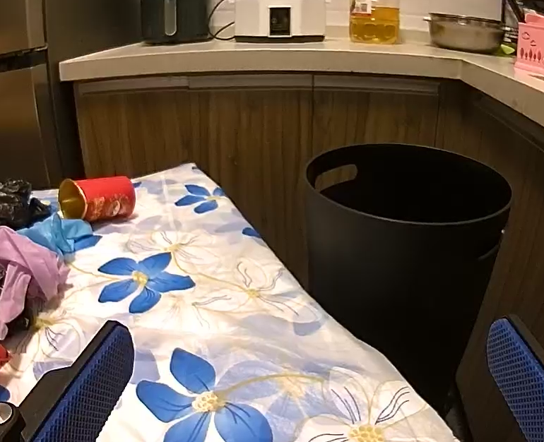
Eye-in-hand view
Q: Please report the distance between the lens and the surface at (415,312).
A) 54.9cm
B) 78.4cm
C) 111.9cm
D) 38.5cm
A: D)
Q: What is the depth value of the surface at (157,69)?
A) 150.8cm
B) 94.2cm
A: B)
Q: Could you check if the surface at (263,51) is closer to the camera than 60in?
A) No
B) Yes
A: B)
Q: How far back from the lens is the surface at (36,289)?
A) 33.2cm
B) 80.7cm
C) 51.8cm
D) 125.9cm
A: A)
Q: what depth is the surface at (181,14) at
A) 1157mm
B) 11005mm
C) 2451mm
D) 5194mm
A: A)
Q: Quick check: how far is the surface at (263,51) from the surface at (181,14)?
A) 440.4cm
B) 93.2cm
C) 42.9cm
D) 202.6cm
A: C)
